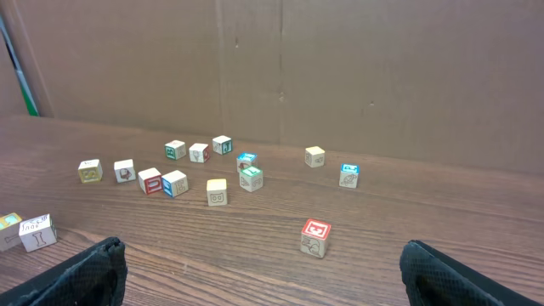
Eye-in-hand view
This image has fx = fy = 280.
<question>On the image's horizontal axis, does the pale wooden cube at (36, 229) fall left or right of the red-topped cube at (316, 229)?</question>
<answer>left</answer>
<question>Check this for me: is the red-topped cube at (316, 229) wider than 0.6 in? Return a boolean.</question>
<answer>true</answer>
